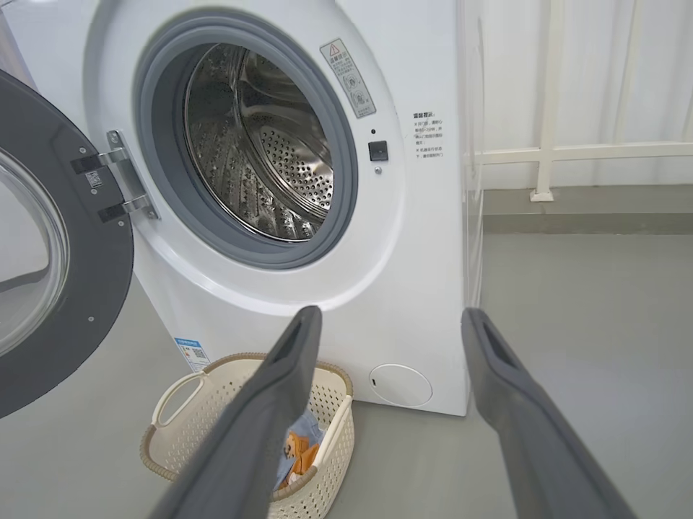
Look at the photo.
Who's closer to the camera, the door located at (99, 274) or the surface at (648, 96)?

the door located at (99, 274)

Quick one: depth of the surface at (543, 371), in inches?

approximately 24.8 in

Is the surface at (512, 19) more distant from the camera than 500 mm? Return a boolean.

true

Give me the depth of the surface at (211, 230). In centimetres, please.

approximately 56.3 cm

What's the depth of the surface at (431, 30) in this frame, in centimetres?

approximately 30.9 cm

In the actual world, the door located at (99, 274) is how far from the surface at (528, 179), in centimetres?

approximately 113.1 cm

